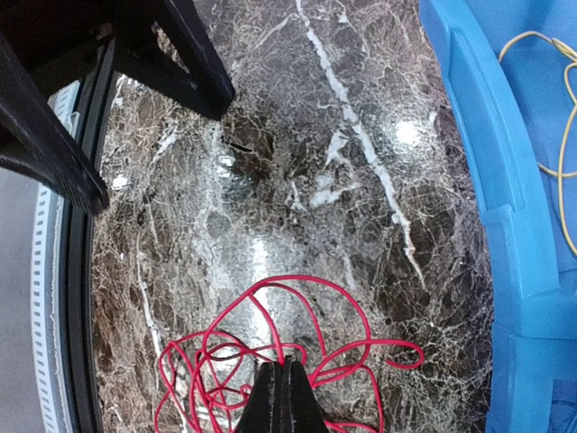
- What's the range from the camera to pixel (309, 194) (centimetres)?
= 16.4
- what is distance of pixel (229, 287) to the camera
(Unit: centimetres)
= 17.2
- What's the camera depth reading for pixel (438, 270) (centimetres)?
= 13.3
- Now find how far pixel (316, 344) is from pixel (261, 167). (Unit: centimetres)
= 10.3
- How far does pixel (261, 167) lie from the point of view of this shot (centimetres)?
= 17.8
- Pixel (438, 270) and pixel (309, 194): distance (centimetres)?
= 7.7
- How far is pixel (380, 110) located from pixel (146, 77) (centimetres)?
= 12.0
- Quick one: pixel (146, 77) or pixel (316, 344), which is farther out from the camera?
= pixel (316, 344)
